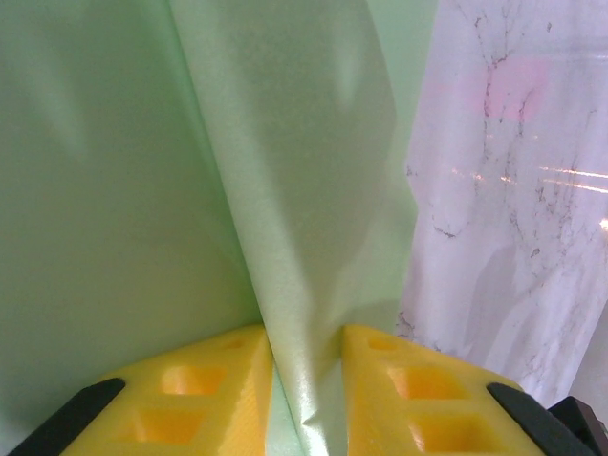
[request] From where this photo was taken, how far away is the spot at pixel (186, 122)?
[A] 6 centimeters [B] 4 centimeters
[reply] A
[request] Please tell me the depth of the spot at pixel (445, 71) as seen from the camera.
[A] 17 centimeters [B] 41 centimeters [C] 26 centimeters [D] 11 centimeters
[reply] D
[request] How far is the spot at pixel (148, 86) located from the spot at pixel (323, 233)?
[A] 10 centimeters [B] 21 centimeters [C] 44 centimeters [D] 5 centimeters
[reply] D
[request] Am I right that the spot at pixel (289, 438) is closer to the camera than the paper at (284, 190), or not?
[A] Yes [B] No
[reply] B
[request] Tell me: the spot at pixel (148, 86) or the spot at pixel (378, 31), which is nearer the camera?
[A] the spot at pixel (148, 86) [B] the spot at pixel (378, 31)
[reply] A
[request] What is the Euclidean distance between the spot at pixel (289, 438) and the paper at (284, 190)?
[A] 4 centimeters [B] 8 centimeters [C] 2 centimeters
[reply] B
